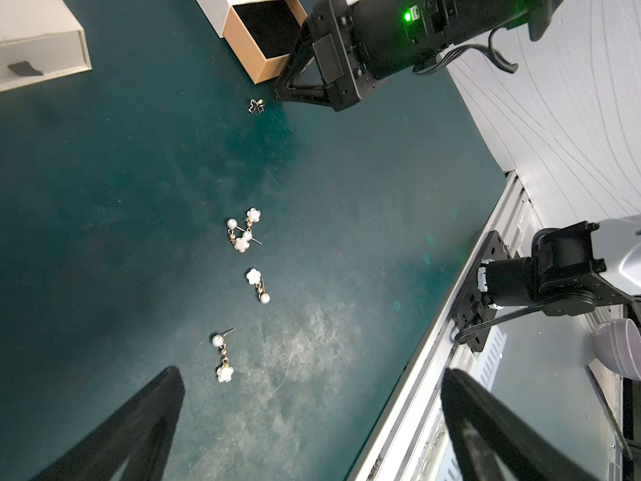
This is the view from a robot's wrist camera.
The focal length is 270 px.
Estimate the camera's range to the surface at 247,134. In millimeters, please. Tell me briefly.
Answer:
Close to 248 mm.
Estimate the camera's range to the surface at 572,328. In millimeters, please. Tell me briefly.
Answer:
Close to 608 mm.
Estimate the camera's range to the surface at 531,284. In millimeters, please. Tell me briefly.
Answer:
Close to 357 mm.
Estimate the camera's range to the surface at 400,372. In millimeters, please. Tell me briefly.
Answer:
Close to 302 mm.
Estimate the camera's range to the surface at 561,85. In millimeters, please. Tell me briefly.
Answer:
Close to 470 mm.
